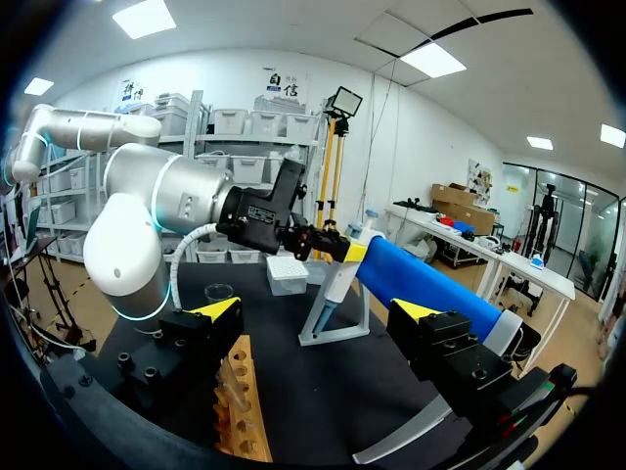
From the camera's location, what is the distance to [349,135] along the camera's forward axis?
234.7 cm

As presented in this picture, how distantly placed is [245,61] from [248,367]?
272.6 centimetres

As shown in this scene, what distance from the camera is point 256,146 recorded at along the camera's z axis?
1.979m

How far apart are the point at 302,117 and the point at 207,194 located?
1.727m

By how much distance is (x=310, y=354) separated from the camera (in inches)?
14.43

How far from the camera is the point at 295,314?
49.1 cm

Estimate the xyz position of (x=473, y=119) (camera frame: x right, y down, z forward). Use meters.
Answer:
(2.963, -2.060, 2.641)

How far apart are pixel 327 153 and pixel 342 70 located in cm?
144.6

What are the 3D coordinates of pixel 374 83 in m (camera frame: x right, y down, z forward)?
(0.775, -1.974, 2.225)

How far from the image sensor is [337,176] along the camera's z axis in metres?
2.103

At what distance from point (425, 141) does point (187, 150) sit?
10.442 ft

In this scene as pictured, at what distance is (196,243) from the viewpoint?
175.4cm

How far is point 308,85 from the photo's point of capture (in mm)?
2028

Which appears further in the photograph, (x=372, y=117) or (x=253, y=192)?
(x=372, y=117)

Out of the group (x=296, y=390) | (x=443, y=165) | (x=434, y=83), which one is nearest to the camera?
(x=296, y=390)

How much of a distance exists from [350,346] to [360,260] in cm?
24.9

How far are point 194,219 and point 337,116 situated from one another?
1690 mm

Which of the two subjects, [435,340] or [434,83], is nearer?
[435,340]

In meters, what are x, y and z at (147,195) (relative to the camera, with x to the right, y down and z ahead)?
(-0.189, -0.037, 0.169)

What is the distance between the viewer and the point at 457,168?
3075mm

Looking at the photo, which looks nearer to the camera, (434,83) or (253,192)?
(253,192)

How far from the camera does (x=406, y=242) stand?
9.967ft

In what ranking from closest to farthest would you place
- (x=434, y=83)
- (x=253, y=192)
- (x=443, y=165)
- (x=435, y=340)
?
(x=435, y=340)
(x=253, y=192)
(x=434, y=83)
(x=443, y=165)
